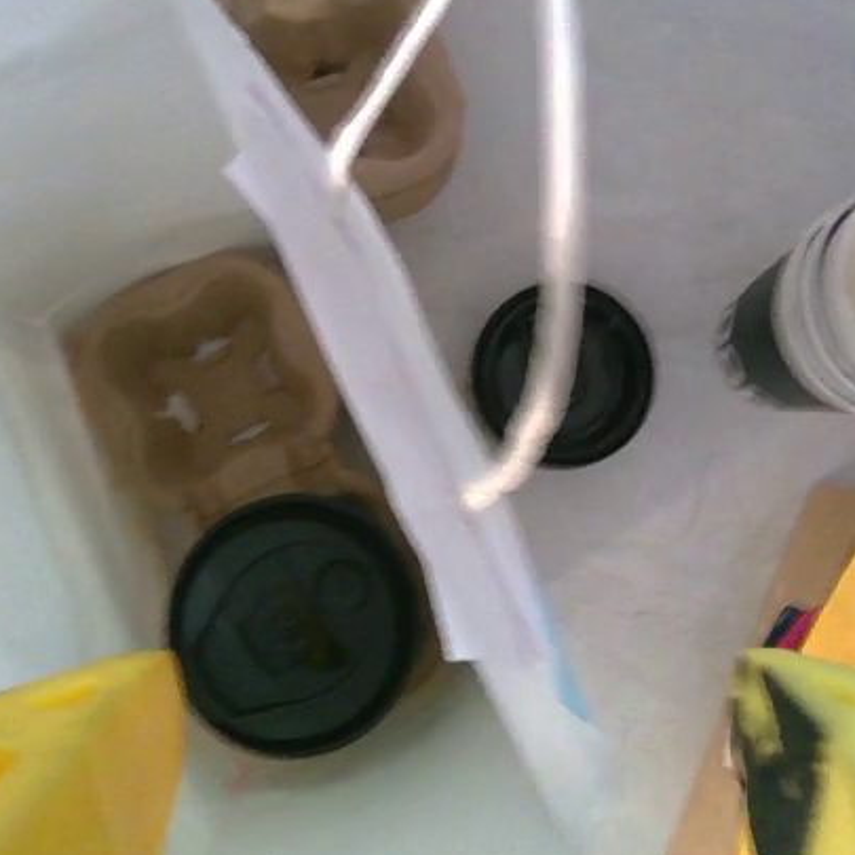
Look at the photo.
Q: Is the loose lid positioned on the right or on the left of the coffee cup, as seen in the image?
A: right
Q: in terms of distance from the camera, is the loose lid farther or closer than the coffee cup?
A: farther
